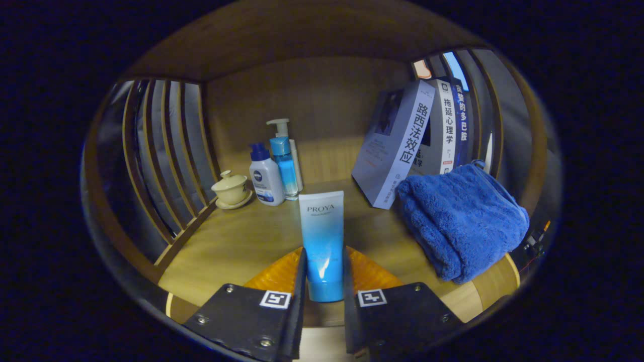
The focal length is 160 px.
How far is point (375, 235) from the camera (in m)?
0.207
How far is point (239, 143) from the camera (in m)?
0.339
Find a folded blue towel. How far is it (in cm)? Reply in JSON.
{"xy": [463, 221], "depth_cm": 11.9}
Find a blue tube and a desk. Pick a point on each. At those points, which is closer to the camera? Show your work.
Blue tube: pixel (322, 241), depth ≈ 13.2 cm
Desk: pixel (236, 246), depth ≈ 20.3 cm
Comparison: 13.2 < 20.3
Closer: blue tube
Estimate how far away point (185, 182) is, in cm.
23.2
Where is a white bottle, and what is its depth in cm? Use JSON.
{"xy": [265, 181], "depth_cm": 28.8}
